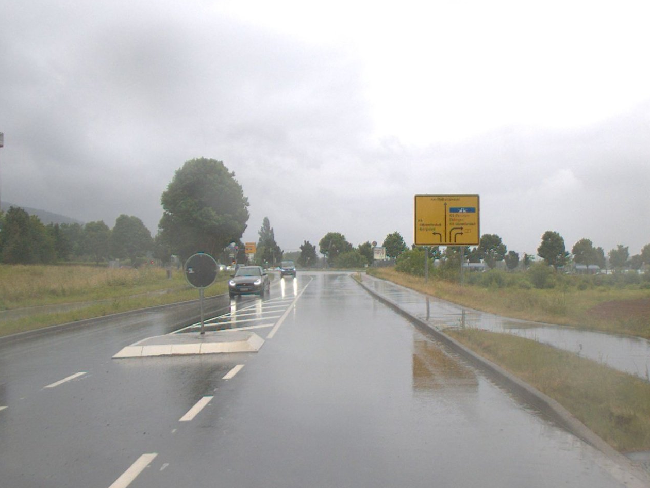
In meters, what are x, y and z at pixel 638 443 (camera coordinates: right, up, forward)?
(2.71, -1.65, 7.04)

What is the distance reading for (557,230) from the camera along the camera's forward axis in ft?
147

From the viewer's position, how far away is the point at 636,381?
974 centimetres

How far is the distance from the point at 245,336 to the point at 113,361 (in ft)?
9.08

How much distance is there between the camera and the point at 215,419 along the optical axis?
857 centimetres

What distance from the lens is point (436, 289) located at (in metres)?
37.5

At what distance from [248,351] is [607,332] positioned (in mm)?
8239

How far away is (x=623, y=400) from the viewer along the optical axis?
8.81m

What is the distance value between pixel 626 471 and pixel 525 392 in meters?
3.09

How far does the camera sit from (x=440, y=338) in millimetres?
17150

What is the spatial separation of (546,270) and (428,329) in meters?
27.2

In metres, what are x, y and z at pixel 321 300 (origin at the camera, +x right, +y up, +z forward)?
(-0.18, -2.97, 46.00)

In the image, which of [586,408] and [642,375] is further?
[642,375]

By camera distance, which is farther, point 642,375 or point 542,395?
point 642,375

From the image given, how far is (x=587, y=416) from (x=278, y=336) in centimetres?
1090

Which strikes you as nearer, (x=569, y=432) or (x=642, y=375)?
(x=569, y=432)

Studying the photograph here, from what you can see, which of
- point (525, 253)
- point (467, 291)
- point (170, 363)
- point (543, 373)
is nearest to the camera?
point (543, 373)

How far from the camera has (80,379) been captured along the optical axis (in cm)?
1227

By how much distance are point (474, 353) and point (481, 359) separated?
0.93 m

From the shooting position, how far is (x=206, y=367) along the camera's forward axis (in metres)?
14.5

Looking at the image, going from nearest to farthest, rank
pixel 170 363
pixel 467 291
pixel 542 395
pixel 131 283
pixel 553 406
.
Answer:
pixel 553 406 < pixel 542 395 < pixel 170 363 < pixel 467 291 < pixel 131 283

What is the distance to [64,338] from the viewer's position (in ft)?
75.2

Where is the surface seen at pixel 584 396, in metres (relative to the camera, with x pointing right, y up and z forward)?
(2.74, -1.54, 8.63)
